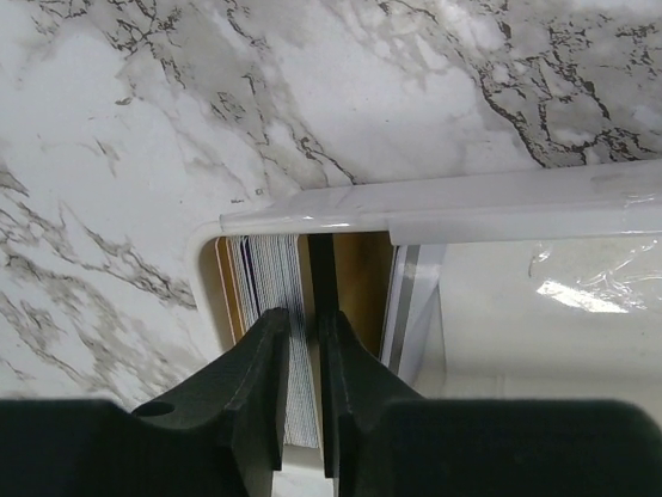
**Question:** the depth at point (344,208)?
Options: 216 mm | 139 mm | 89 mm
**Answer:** 139 mm

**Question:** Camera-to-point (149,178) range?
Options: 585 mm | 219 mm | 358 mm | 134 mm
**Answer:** 219 mm

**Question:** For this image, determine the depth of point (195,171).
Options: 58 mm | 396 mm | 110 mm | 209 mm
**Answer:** 209 mm

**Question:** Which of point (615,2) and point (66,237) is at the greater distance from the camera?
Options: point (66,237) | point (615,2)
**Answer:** point (66,237)

